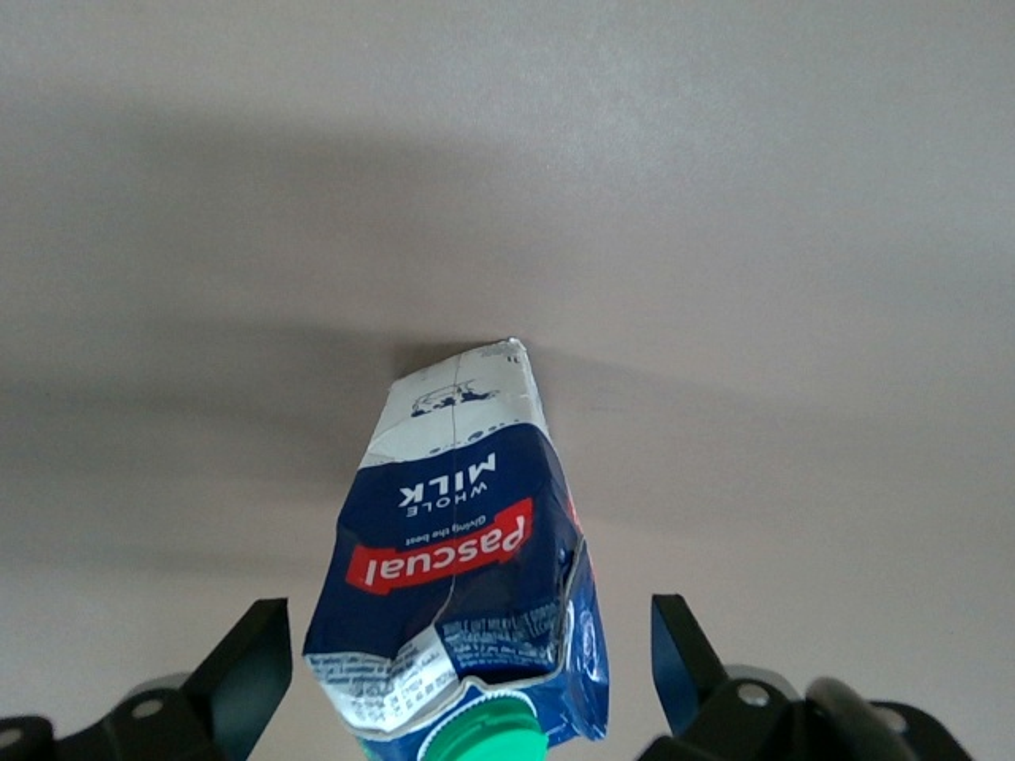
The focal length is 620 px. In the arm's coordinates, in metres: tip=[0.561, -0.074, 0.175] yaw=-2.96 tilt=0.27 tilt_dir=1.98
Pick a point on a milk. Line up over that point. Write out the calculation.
Milk: pixel (460, 549)
Going straight down, the gripper lands at: (471, 606)
Error right in the picture ≈ -0.002 m
Error up in the picture ≈ 0.016 m
Picture right, in the arm's axes = (cos(yaw), sin(yaw)) = (cos(-2.96), sin(-2.96)) = (-0.984, -0.181)
Picture up, in the arm's axes = (-sin(yaw), cos(yaw)) = (0.181, -0.984)
Move = error right * picture right + error up * picture up = -0.002 * (-0.984, -0.181) + 0.016 * (0.181, -0.984) = (0.005, -0.015) m
New position = tip + move = (0.561, -0.074) + (0.005, -0.015) = (0.566, -0.089) m
Distance to move = sqrt(0.005^2 + (-0.015)^2) = 0.016 m
Lined up already (within 0.02 m)? 0.016 < 0.02, so yes
